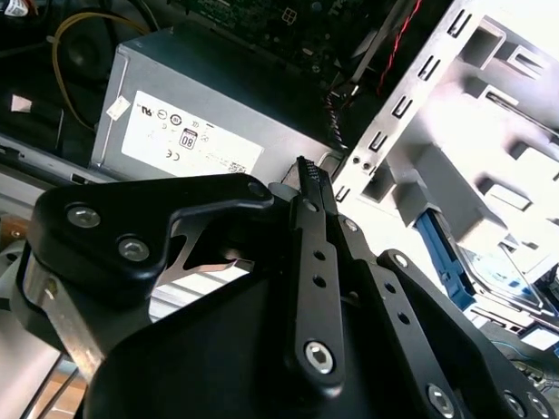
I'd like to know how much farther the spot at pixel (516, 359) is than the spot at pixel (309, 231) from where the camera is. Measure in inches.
Roughly 65.9 inches farther from the camera.
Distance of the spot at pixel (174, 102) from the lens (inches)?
That's 7.9 inches.
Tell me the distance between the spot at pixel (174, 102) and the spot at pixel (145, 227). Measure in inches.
Estimated: 5.6 inches.
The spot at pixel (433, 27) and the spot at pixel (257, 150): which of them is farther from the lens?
The spot at pixel (257, 150) is further away.
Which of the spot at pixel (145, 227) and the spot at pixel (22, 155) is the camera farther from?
The spot at pixel (22, 155).
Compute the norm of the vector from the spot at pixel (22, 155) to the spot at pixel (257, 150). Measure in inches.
Roughly 5.5 inches.
